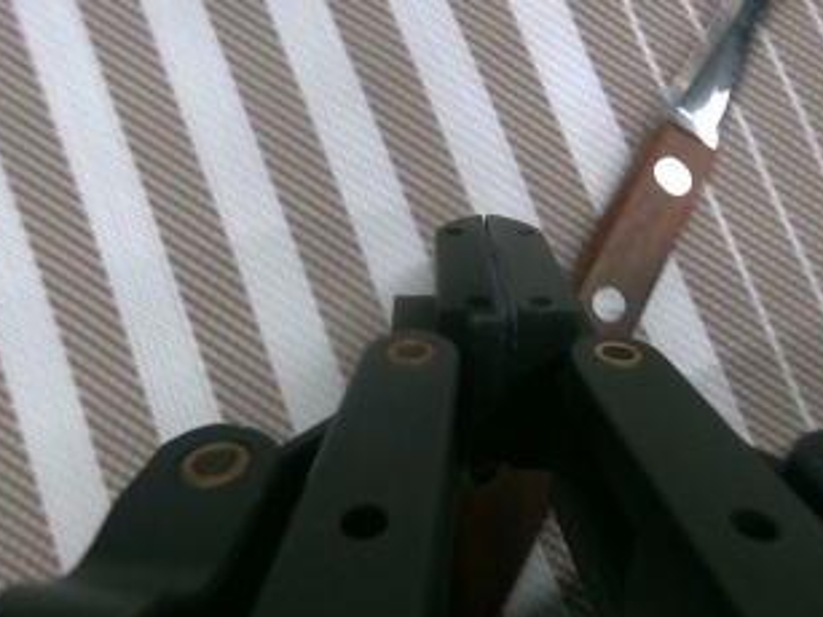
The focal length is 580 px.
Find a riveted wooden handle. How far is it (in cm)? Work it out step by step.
Position in the image: (617, 269)
Edge pixels: (606, 215), (671, 247)
Apparent size = √((671 - 606)² + (247 - 215)²) = 72 px
Actual size ≈ 1.3 cm
Distance = focal length × actual size / apparent size = 580 × 1.3 / 72 = 10.5 cm
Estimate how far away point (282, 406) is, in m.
0.101
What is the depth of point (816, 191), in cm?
11.5
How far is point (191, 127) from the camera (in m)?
0.105
